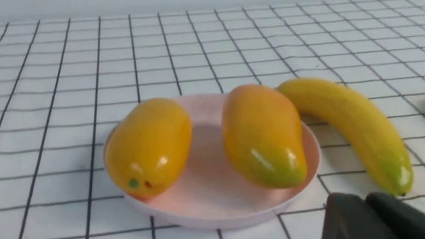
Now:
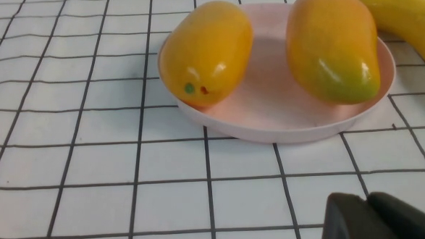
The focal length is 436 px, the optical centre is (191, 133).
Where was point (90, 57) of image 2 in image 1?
[37, 151]
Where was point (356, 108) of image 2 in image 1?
[289, 191]
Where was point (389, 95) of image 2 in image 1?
[319, 176]
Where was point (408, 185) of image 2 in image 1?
out of view
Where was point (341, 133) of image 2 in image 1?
[278, 215]
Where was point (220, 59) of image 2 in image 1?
[162, 154]
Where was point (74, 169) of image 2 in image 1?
out of view
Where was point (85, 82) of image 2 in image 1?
[31, 177]
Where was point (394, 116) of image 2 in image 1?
[324, 195]
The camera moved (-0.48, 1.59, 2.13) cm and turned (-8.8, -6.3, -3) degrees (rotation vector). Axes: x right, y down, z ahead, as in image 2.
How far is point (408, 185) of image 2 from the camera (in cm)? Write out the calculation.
Same point in image 1: out of view, so can't triangulate
Estimated depth ≈ 27.5 cm
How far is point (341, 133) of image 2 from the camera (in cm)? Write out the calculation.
Same point in image 1: (278, 215)
Lens distortion: small
Corrected for the turn = (278, 215) rotated by (8.8, 6.3, 3) degrees = (324, 154)
Parallax in y = 154 - 133 = 21 px
Pixels from centre = 154 - 133 = 21 px
Depth = (focal length · move down - pixels from centre · move ahead) / parallax = (436 · 1.59 - 21 · 2.13) / 21 = (693.24 - 44.73) / 21 = 648.51 / 21 = 30.9 cm
